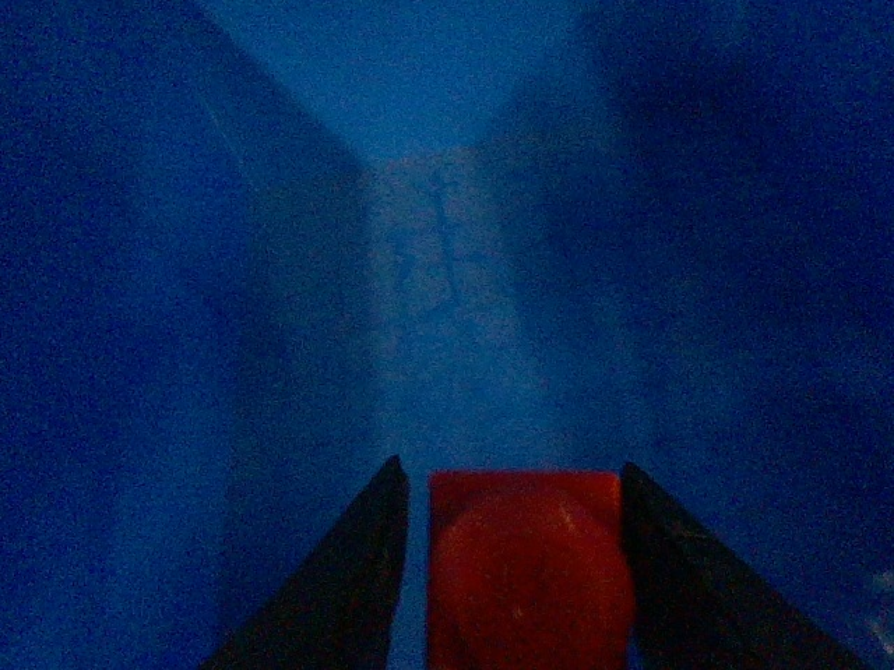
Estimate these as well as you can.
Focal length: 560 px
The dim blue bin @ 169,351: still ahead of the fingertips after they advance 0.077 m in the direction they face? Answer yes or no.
yes

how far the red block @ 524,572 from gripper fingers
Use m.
0.027 m

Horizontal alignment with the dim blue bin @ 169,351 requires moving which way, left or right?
left

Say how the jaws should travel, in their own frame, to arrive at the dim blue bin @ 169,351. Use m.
0.137 m to the left; 0.055 m down; 0.134 m forward

